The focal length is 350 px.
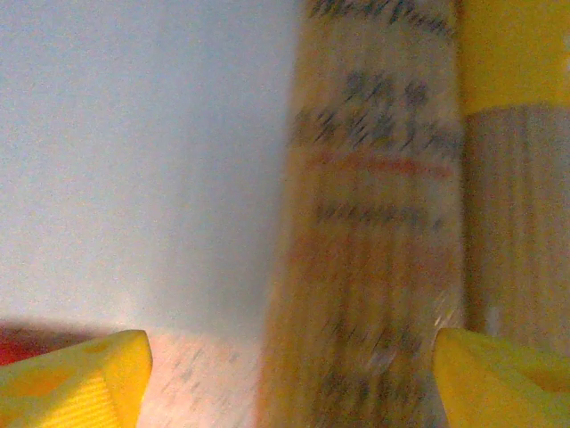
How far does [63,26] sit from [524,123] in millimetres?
216

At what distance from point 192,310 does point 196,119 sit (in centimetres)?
10.8

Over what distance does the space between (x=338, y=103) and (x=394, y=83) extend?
2.4cm

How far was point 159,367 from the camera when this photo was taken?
0.196m

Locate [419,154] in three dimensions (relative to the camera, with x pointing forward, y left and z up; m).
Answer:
(0.132, -0.050, 0.024)

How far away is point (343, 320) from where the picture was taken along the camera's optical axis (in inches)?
4.61

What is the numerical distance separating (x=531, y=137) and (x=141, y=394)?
0.165m

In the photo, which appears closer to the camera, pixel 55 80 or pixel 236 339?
pixel 55 80

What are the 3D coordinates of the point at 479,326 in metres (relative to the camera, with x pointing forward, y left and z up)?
(0.127, -0.071, -0.040)

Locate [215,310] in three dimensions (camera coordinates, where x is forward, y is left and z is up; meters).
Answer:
(0.203, 0.041, -0.054)

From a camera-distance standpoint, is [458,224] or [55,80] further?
[55,80]

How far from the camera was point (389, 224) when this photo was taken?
12.5 cm

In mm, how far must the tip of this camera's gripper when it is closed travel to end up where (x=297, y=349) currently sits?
27

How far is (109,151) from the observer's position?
0.158 meters

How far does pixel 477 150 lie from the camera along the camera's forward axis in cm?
14.6

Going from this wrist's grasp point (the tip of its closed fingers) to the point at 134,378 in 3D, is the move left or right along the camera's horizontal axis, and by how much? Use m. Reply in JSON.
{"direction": "left", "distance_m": 0.039}

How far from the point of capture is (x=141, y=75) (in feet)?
0.544

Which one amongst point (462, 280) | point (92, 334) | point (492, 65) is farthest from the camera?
point (92, 334)

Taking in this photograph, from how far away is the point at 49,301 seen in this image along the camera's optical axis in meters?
0.192

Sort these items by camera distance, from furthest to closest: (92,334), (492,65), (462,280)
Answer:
(92,334) > (492,65) > (462,280)

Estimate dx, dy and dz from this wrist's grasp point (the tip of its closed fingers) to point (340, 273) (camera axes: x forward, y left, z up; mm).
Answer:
(28, -17, 15)

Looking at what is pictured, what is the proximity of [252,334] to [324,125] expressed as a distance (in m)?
0.128

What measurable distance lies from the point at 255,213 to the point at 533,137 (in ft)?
0.396

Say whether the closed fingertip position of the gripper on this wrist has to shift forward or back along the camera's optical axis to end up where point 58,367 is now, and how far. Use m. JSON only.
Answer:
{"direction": "back", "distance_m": 0.023}

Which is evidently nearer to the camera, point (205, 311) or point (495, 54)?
point (495, 54)

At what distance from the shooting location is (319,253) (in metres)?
0.124

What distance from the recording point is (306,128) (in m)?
0.138
